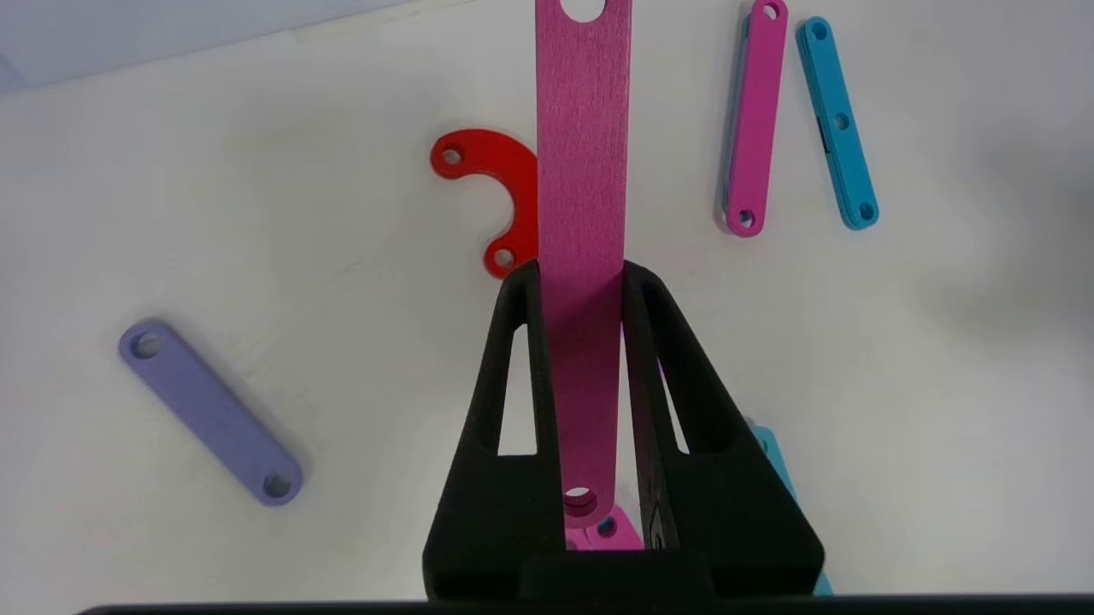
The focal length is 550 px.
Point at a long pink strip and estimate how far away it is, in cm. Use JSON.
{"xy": [584, 172], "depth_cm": 11.3}
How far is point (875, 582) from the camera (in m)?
0.28
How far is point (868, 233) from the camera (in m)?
0.30
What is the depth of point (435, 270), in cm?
24.1
